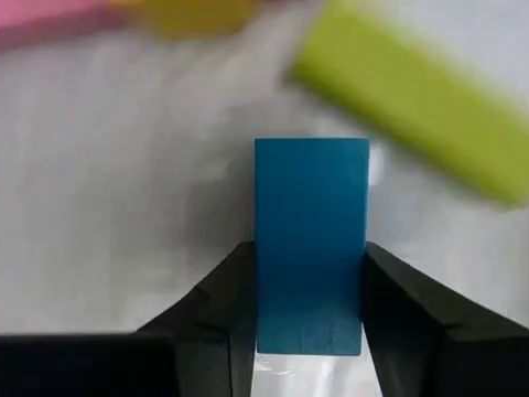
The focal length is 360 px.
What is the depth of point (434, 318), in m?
0.062
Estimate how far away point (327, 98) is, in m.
0.106
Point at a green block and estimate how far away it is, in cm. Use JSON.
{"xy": [363, 64], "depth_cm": 9.4}
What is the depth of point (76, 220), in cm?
11.2
